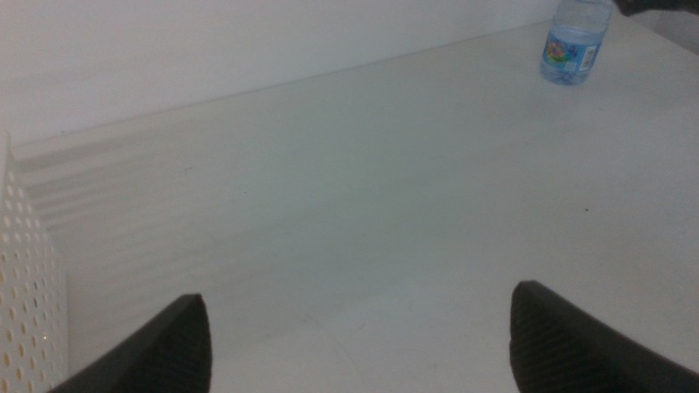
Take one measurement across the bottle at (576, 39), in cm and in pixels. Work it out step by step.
Actual span: about 6.1 cm
Opposite edges: (550, 31), (598, 47)
Span in the image = sqrt((598 - 550)^2 + (47 - 31)^2) = 51 px
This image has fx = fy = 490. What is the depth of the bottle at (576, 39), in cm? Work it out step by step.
Depth = focal length * actual span / span in the image = 490 * 6.1 / 51 = 58.6 cm
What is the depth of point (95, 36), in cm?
53.9
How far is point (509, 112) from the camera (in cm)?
62.6
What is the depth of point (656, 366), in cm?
7.9
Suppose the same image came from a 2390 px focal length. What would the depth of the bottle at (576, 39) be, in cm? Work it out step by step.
Depth = focal length * actual span / span in the image = 2390 * 6.1 / 51 = 285.9 cm
